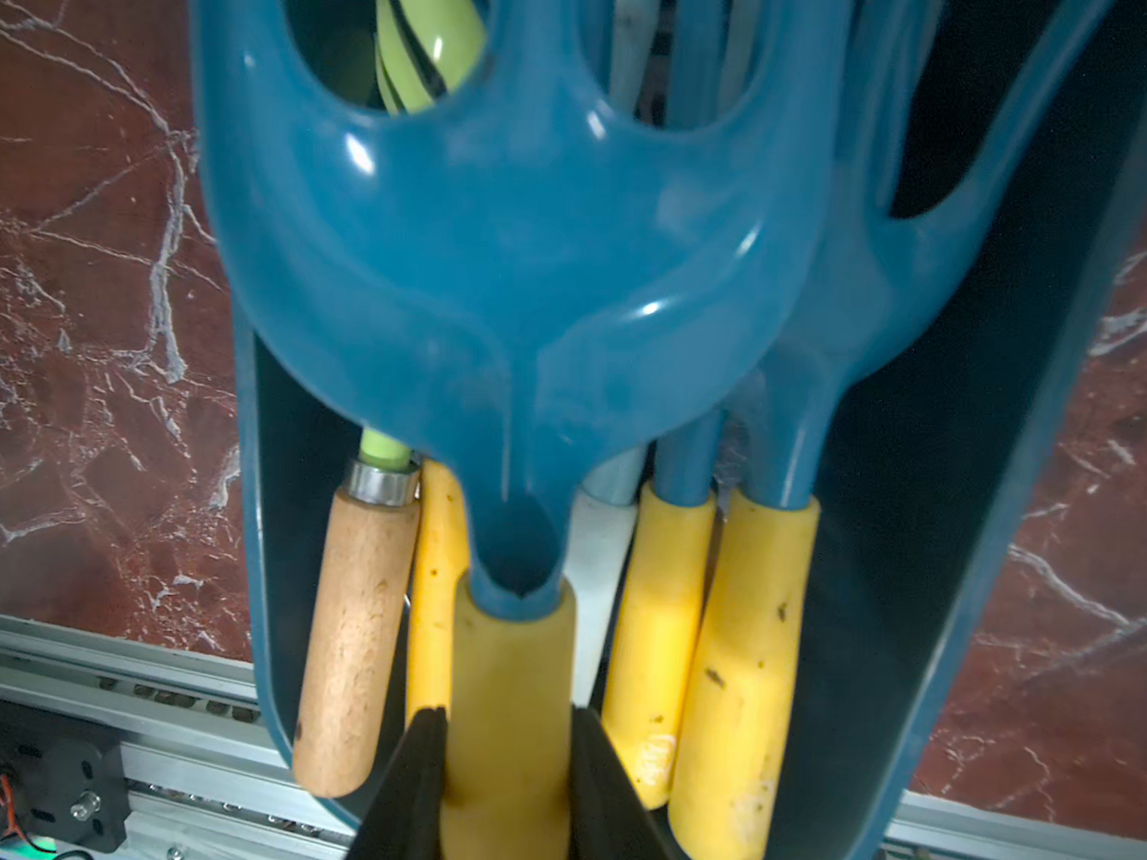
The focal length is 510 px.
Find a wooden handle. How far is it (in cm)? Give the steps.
Location: (371, 531)
Edge pixels: (328, 796), (376, 505)
Apparent size = sqrt((376 - 328)^2 + (796 - 505)^2) = 295 px
True size: about 7.8 cm
Depth = focal length * true size / apparent size = 510 * 7.8 / 295 = 13.5 cm
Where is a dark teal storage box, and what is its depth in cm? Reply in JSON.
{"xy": [867, 706], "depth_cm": 12.2}
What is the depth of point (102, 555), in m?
0.234
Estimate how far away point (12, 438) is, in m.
0.226
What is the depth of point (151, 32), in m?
0.169
